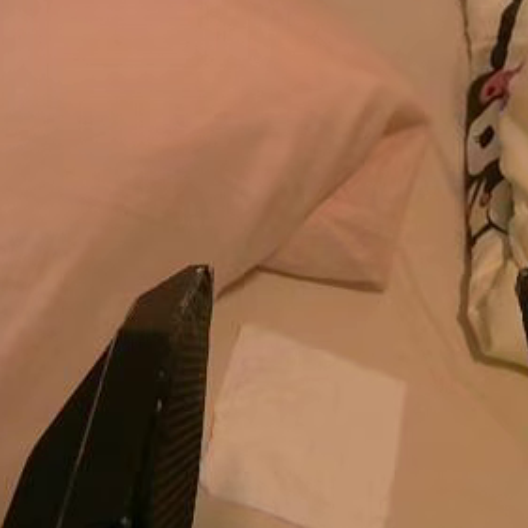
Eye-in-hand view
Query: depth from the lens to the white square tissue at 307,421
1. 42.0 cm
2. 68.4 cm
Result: 1. 42.0 cm
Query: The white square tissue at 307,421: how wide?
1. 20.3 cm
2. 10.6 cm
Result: 2. 10.6 cm
